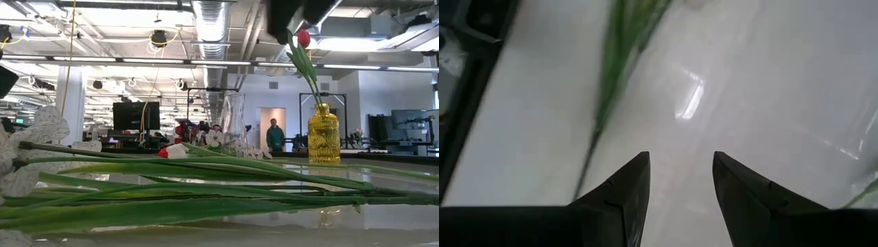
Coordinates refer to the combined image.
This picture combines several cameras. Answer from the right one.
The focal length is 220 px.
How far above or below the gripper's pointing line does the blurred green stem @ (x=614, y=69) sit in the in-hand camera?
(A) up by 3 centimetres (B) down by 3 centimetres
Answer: A
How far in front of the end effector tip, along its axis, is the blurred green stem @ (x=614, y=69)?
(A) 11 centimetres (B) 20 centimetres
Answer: A
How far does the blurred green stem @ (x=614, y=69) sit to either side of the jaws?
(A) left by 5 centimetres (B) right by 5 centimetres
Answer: A
